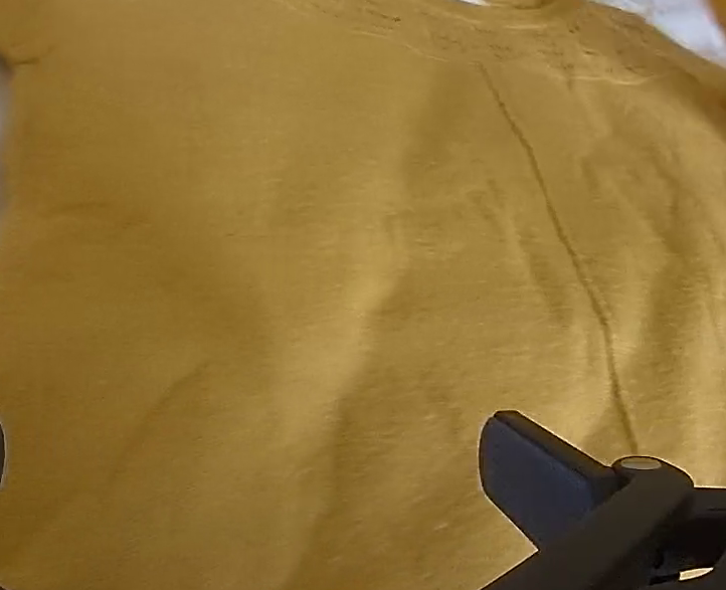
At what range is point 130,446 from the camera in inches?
6.83

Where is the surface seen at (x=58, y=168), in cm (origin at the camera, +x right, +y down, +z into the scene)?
(-9.7, -4.0, 22.4)

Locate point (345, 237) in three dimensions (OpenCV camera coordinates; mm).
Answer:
(-6, -19, 244)

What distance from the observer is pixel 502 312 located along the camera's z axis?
0.245 m

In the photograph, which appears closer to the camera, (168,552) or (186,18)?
(168,552)

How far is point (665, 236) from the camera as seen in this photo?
29.9 cm

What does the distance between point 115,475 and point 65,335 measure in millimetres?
43

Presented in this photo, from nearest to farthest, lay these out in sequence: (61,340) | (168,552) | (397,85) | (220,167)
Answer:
(168,552)
(61,340)
(220,167)
(397,85)

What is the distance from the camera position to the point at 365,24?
0.349 metres

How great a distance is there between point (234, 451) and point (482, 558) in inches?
2.78

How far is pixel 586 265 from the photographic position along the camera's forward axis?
0.893 feet

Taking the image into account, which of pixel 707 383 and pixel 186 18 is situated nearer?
pixel 707 383

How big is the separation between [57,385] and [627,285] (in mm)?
202

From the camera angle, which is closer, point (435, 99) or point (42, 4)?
point (42, 4)

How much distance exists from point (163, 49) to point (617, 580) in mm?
266

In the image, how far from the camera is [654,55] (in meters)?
0.425

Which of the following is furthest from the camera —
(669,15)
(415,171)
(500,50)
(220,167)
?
(669,15)

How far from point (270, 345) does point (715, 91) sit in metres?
0.352

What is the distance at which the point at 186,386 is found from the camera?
18.9cm

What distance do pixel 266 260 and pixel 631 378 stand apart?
0.419ft

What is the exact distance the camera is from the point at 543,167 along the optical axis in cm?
30.8

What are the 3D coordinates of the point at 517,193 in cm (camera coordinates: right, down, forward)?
(6.2, -3.9, 29.0)

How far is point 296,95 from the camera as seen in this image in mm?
290
